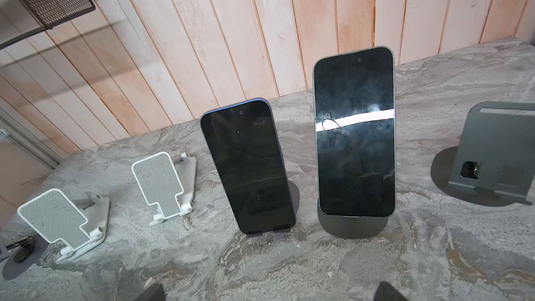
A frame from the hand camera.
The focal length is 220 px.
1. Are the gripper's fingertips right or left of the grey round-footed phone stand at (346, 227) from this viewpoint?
Left.
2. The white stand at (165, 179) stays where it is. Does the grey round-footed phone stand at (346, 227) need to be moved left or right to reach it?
Left.
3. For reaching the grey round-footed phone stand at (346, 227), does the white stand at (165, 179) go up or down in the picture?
Down.
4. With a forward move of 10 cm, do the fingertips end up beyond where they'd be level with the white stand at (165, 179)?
No.
